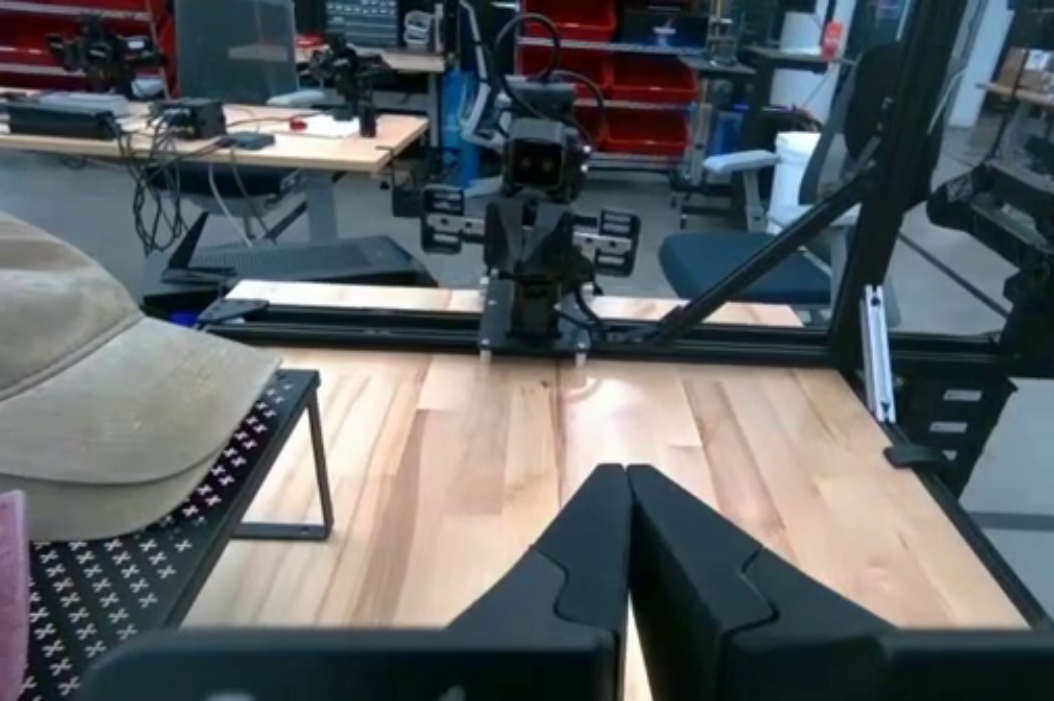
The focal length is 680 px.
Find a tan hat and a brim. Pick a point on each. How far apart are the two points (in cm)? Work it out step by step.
Tan hat: at (59, 393), depth ≈ 30.5 cm
Brim: at (130, 418), depth ≈ 31.4 cm
Gap across the image ≈ 3.0 cm
Depth gap = 31.4 − 30.5 = 0.9 cm
Straight-line distance = √(gap across the image² + depth gap²) = √(3.0² + 0.9²) = 3.1 cm
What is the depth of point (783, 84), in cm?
365.5
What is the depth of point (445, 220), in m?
0.571
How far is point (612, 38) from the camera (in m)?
4.067
